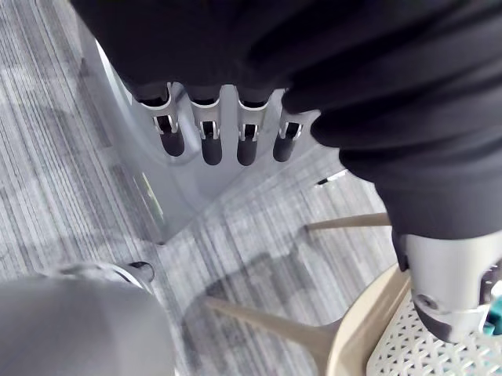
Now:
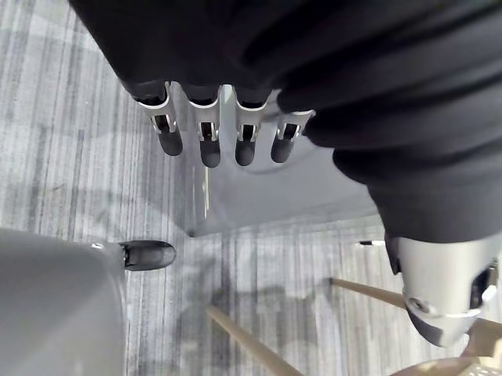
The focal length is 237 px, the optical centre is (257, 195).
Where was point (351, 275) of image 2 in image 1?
[322, 215]
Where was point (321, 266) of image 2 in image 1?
[292, 219]
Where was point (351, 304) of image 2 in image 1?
[331, 240]
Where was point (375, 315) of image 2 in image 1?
[355, 240]
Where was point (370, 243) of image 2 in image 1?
[326, 180]
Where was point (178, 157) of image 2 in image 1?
[115, 176]
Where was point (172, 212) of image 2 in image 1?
[133, 229]
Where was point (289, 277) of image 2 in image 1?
[268, 241]
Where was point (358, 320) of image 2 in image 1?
[342, 252]
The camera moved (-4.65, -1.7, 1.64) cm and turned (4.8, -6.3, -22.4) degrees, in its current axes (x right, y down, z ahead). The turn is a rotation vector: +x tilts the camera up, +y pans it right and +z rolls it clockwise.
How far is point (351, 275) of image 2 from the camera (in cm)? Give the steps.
Match in image 1: (322, 215)
Lens distortion: small
With the camera's turn undone = (322, 215) rotated by (-4.8, 6.3, 22.4) degrees = (334, 266)
Parallax in x = 334 - 351 = -17 px
Pixels from centre = 334 - 257 = 77 px
Depth = (focal length * move right - pixels from centre * move ahead) / parallax = (237 * (-4.65) - 77 * 1.64) / (-17) = (-1102.05 - 126.28) / (-17) = -1228.33 / (-17) = 72.3 cm
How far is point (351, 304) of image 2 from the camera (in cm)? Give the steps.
Match in image 1: (331, 240)
Lens distortion: small
With the camera's turn undone = (331, 240) rotated by (-4.8, 6.3, 22.4) degrees = (334, 294)
Parallax in x = 334 - 351 = -17 px
Pixels from centre = 334 - 257 = 77 px
Depth = (focal length * move right - pixels from centre * move ahead) / parallax = (237 * (-4.65) - 77 * 1.64) / (-17) = (-1102.05 - 126.28) / (-17) = -1228.33 / (-17) = 72.3 cm
